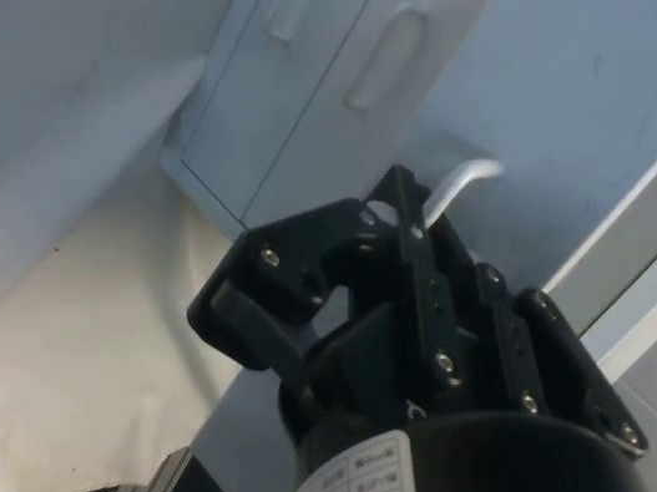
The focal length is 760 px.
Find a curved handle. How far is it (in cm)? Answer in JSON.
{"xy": [400, 42], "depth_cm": 45.5}
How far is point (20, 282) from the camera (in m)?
0.576
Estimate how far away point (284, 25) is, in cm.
50.9
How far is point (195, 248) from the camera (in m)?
0.728
